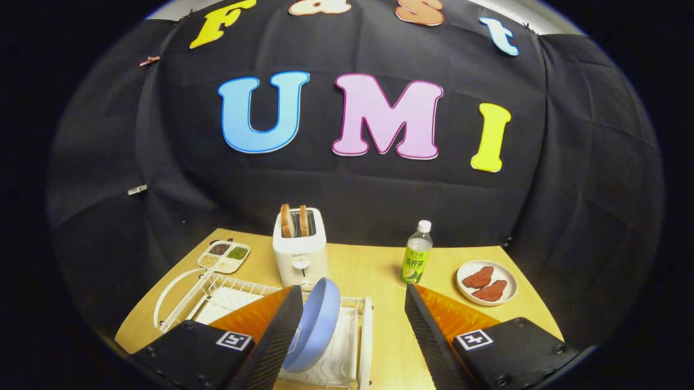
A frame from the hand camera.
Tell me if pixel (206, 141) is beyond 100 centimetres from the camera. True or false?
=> False
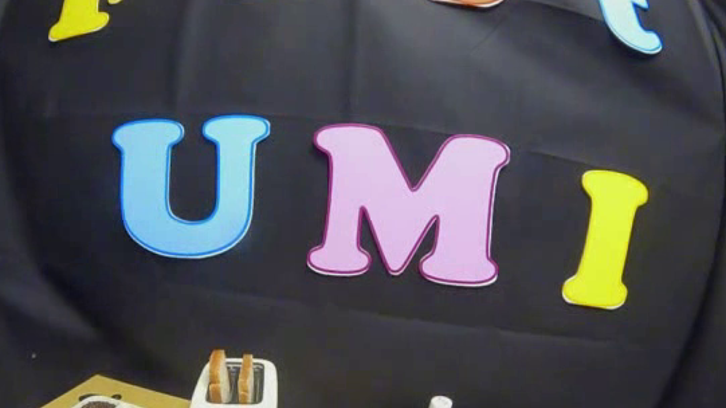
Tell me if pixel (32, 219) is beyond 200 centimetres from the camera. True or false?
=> False
